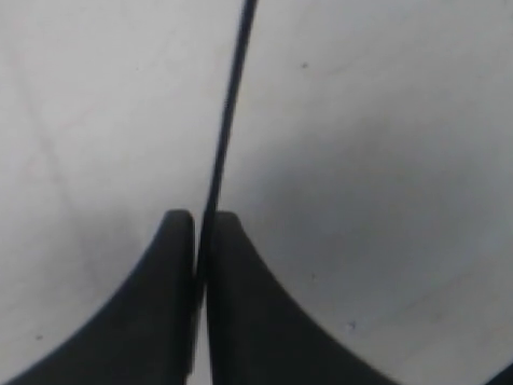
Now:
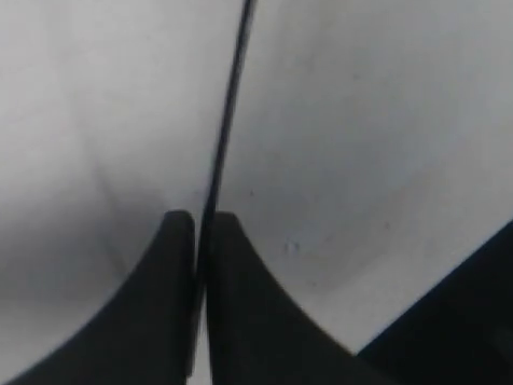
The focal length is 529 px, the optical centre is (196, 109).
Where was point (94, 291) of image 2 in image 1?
hidden
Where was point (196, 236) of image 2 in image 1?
on the gripper
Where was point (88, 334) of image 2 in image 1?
on the gripper
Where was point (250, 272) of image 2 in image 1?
on the gripper
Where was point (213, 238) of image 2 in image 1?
on the gripper
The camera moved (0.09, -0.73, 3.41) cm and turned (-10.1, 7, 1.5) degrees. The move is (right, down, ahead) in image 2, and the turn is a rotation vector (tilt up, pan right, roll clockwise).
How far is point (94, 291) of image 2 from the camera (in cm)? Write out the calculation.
In image 1: hidden, so can't triangulate
Estimated depth ≈ 12.8 cm
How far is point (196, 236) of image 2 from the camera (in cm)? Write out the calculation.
In image 1: it moves with the camera, so can't triangulate
Estimated depth ≈ 10.6 cm
